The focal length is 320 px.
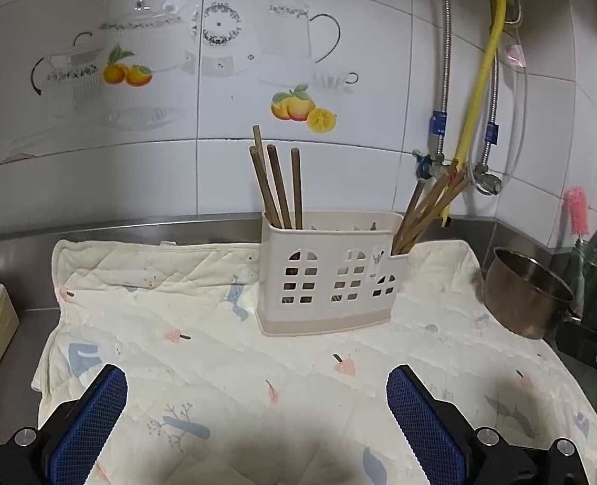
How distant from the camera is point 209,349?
0.35 meters

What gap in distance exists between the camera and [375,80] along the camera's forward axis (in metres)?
0.46

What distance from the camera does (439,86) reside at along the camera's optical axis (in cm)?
49.5

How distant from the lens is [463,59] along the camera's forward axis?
0.49 metres

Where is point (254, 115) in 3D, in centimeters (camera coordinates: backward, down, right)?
(-41.8, -17.6, -5.5)

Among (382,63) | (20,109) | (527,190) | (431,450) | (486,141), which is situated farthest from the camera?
(527,190)

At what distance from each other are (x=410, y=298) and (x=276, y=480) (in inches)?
14.85

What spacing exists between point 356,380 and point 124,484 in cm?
26.1

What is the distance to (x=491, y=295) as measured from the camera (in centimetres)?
49.0

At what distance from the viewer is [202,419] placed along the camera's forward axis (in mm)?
261

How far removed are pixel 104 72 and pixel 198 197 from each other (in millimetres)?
223

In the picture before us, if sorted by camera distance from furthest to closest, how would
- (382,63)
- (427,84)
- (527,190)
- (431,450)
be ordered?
(527,190) > (427,84) > (382,63) > (431,450)

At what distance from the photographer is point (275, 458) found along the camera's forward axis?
0.770ft

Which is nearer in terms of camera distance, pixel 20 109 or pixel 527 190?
pixel 20 109

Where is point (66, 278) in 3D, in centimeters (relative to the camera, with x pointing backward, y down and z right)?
(-35.4, 4.2, -31.2)

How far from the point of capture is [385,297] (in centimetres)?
42.9

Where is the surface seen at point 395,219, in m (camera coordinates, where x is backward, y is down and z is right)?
(-0.443, -0.034, 0.137)

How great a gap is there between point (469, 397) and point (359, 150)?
384 mm

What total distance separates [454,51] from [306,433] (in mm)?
644

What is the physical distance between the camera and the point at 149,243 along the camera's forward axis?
40.1 centimetres

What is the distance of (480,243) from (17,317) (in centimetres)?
88.5

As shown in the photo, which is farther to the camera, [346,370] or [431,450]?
[346,370]
